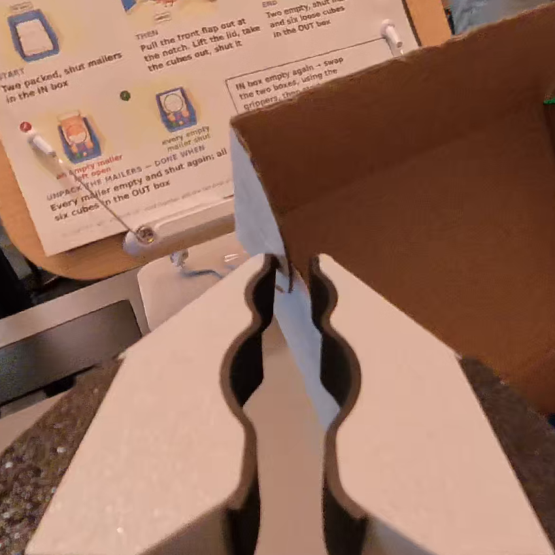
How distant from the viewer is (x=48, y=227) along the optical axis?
33.1 centimetres

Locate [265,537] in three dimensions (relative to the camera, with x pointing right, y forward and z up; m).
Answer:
(-0.005, 0.243, -0.124)

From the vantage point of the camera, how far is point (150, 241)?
0.331 meters

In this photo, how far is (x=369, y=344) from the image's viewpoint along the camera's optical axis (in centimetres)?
10.0

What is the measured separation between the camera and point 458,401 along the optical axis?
8.5 centimetres

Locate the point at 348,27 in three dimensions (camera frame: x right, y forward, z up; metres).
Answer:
(0.051, 0.386, 0.176)

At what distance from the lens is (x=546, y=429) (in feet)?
0.261

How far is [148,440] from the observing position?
0.079m

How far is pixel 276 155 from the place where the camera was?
0.159 m

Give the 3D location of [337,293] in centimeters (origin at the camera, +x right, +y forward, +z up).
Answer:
(1.4, 11.6, -0.4)

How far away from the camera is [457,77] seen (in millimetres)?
175

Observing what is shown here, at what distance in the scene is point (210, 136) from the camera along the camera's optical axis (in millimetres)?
356
